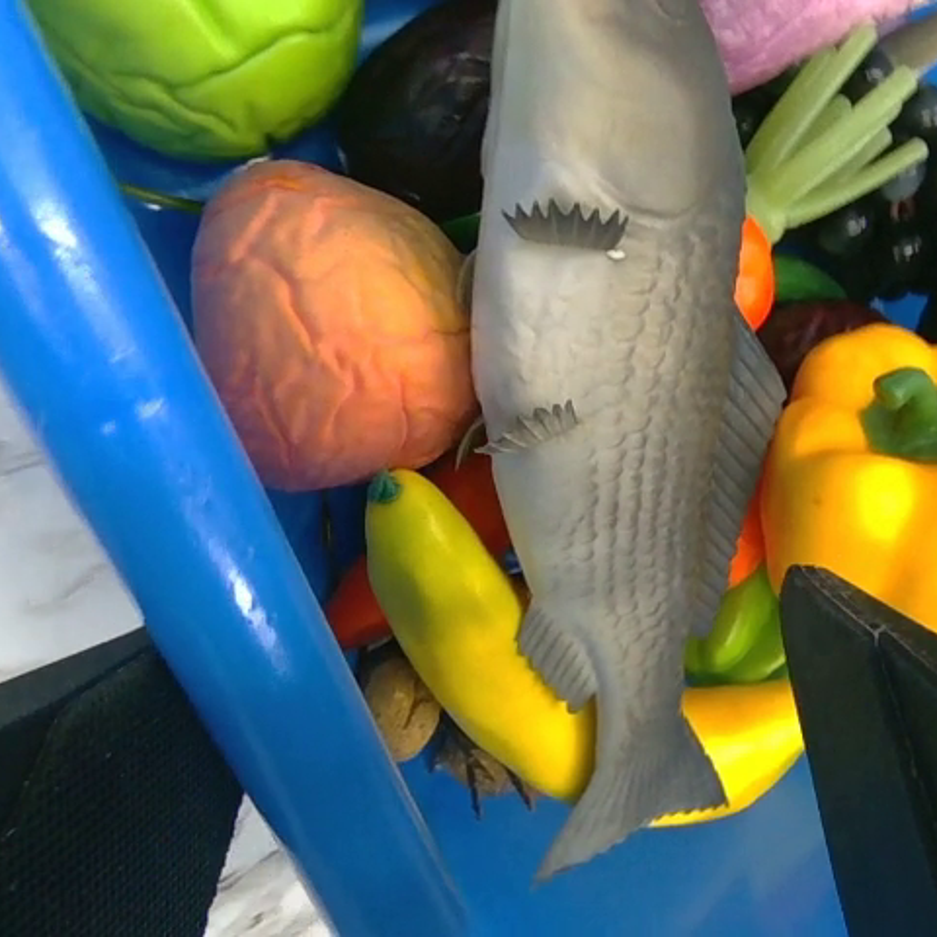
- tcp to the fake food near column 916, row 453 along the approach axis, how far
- Still 0.049 meters.
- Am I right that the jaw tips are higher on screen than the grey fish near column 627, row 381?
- No.
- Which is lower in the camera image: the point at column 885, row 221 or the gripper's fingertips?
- The gripper's fingertips are lower in the camera image.
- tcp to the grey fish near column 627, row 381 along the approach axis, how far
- Still 0.030 meters.
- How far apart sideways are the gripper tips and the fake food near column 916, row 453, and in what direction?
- Probably 0.088 meters right.
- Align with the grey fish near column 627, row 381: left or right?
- Right for the grey fish near column 627, row 381.
